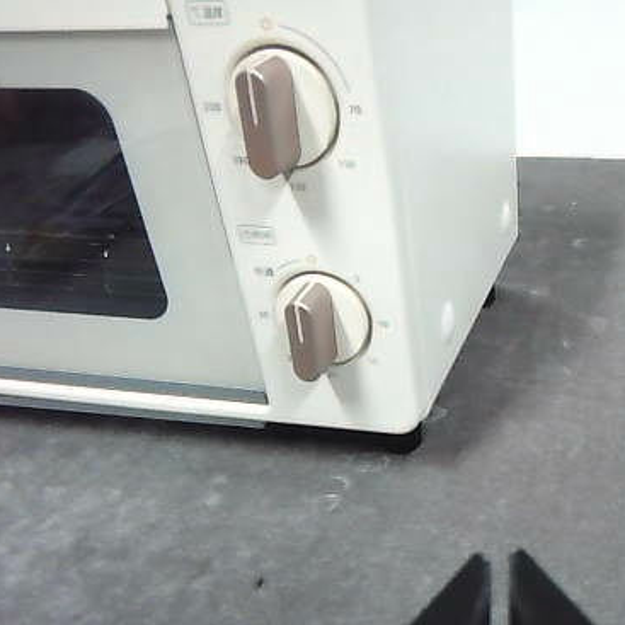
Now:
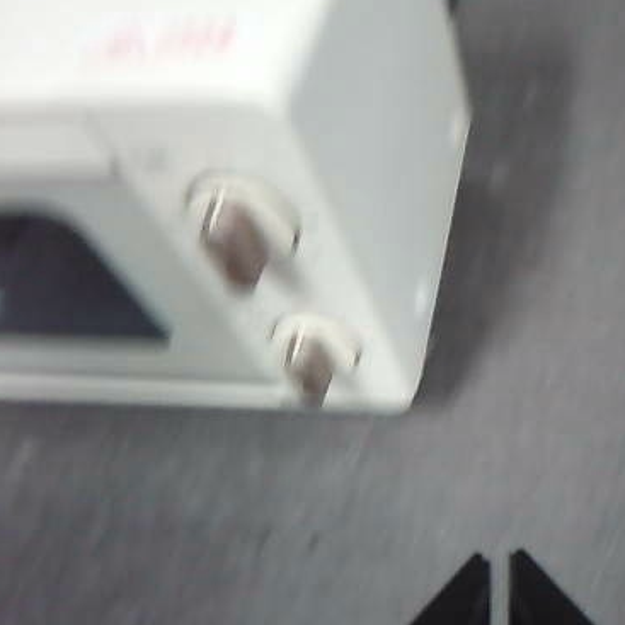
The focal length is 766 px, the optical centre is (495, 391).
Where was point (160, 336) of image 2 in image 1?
[154, 296]
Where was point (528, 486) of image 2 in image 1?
[540, 546]
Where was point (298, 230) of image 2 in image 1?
[339, 124]
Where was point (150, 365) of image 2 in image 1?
[133, 354]
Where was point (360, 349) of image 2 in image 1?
[372, 333]
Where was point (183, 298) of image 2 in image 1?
[190, 237]
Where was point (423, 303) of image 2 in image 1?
[446, 331]
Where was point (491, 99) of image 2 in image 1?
[537, 243]
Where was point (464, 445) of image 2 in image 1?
[467, 500]
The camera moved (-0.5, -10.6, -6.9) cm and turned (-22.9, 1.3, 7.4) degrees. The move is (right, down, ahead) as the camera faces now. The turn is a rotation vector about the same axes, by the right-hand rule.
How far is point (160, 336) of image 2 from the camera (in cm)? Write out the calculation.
Same point in image 1: (154, 296)
Lens distortion: small
Without the rotation = (154, 296) rotated by (22.9, -1.3, -7.4) degrees = (54, 4)
Disparity in y = 4 − 336 = -332 px
Pixels from centre = 4 − 391 = -387 px
Depth = (focal length × move down − pixels from centre × move ahead) / disparity = (766 × (-10.6) − (-387) × (-6.9)) / (-332) = (-8119.6 − 2670.3) / (-332) = -10789.9 / (-332) = 32.5 cm
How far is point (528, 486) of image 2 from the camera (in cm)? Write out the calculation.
Same point in image 1: (540, 546)
Lens distortion: small
Without the rotation = (540, 546) rotated by (22.9, -1.3, -7.4) degrees = (522, 231)
Disparity in y = 231 − 486 = -255 px
Pixels from centre = 231 − 391 = -160 px
Depth = (focal length × move down − pixels from centre × move ahead) / disparity = (766 × (-10.6) − (-160) × (-6.9)) / (-255) = (-8119.6 − 1104) / (-255) = -9223.6 / (-255) = 36.2 cm
